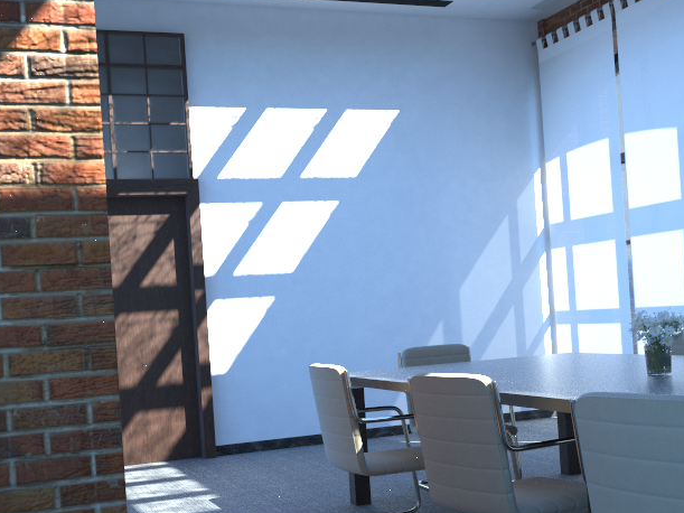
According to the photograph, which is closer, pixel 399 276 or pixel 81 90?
pixel 81 90

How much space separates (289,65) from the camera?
9.19 metres

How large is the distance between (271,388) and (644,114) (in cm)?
403

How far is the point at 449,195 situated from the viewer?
967cm

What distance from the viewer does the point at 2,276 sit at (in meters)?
2.41

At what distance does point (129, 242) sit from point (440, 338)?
307cm

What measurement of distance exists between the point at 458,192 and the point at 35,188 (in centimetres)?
750

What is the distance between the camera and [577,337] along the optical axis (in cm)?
953

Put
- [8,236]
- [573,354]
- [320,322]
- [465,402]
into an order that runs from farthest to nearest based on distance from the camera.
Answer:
[320,322] > [573,354] > [465,402] > [8,236]

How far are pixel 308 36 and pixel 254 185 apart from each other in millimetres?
1495

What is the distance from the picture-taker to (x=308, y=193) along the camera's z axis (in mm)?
9157

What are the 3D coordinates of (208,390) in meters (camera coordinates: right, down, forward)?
(-1.16, 1.16, 8.60)

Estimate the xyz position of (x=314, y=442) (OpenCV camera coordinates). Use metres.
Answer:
(-0.26, 1.70, 8.98)

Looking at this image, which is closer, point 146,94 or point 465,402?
point 465,402

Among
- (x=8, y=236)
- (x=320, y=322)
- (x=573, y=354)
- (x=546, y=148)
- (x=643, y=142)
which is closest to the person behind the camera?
(x=8, y=236)

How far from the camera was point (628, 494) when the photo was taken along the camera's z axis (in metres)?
2.65

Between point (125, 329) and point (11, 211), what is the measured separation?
20.5 feet

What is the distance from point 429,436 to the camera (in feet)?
13.2

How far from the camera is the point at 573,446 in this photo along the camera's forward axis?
659 centimetres

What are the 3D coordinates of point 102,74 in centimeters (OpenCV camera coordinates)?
(-202, -153, 854)

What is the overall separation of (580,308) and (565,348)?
490 mm

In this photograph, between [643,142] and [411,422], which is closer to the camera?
[411,422]

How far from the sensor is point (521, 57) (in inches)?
396
